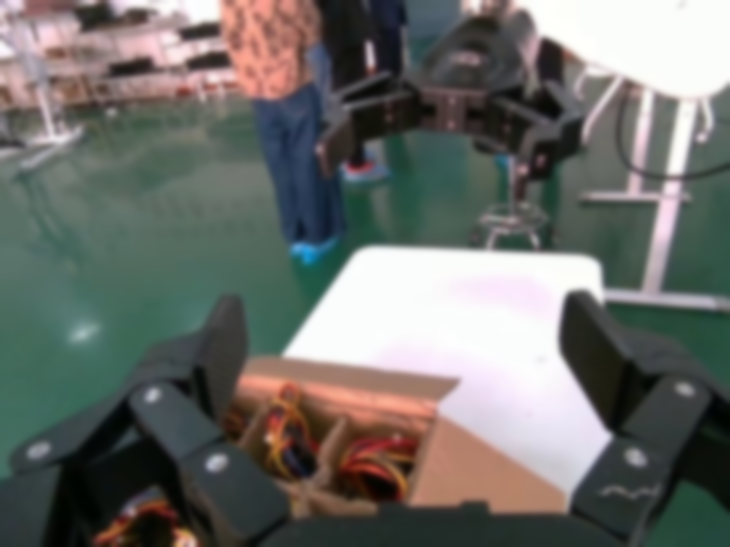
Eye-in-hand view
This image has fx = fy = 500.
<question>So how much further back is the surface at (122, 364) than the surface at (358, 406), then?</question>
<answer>Approximately 153.1 cm</answer>
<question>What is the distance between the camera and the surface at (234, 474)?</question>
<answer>Approximately 8.4 cm</answer>
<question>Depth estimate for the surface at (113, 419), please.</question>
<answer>Approximately 10.3 cm</answer>
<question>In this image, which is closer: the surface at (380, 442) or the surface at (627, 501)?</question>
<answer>The surface at (627, 501)</answer>
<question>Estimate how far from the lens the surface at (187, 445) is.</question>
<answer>Approximately 9.1 cm</answer>
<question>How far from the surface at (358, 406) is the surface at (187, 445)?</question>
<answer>Approximately 36.7 cm</answer>
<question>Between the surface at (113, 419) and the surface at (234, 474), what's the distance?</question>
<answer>Approximately 3.6 cm</answer>
